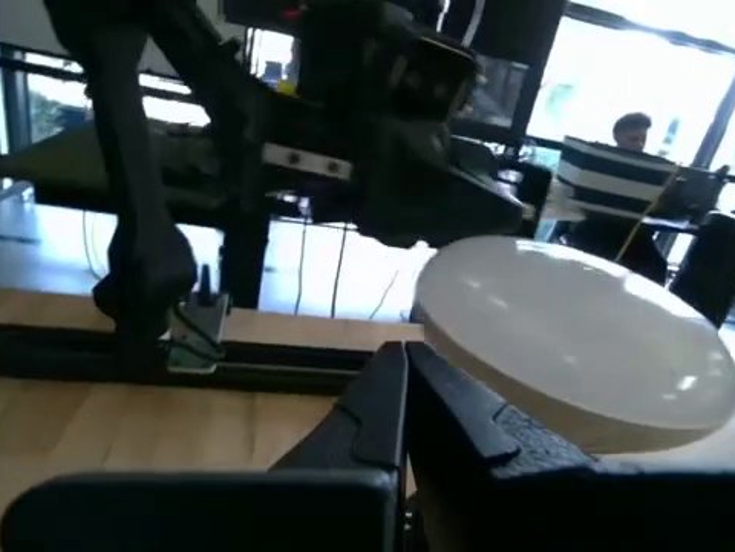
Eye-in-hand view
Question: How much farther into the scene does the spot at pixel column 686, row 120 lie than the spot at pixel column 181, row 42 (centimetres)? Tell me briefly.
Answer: Looks like 294.9 cm.

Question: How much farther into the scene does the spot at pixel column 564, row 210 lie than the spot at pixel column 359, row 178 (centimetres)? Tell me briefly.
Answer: Looks like 167.6 cm.

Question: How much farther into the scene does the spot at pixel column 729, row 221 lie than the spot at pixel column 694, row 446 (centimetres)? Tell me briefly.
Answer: Looks like 38.9 cm.

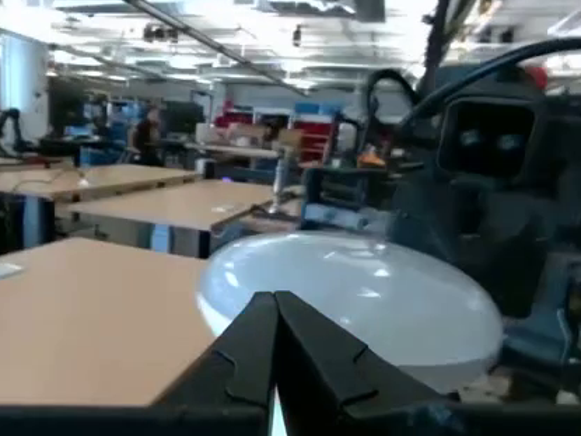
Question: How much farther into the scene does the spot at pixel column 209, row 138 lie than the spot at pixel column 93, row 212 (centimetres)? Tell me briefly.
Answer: Looks like 301.1 cm.

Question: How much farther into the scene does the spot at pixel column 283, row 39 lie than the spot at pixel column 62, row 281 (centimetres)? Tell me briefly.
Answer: Looks like 446.9 cm.

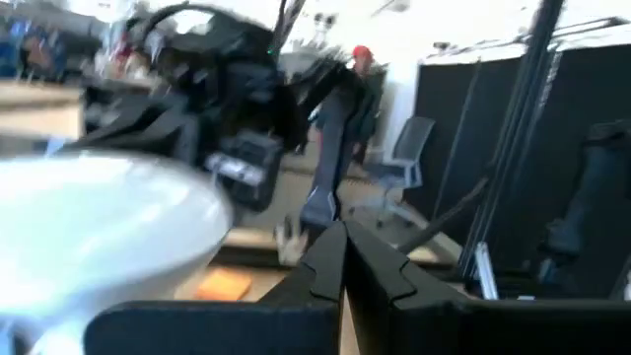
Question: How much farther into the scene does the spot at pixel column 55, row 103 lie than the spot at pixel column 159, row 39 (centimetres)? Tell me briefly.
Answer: Looks like 214.1 cm.

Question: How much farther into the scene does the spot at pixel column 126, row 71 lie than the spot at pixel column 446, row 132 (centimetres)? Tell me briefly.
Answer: Looks like 125.3 cm.

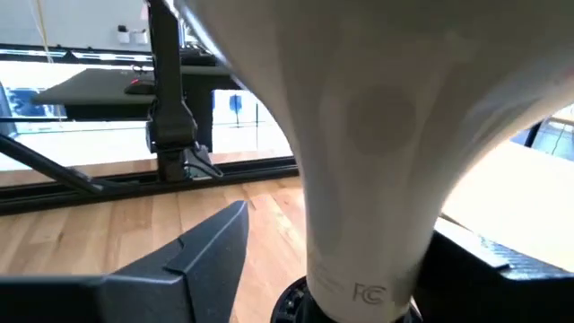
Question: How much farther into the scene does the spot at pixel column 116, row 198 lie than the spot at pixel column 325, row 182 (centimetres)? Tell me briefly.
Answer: Looks like 45.7 cm.

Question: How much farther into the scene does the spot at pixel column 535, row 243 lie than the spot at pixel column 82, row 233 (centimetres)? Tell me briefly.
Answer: Looks like 10.4 cm.

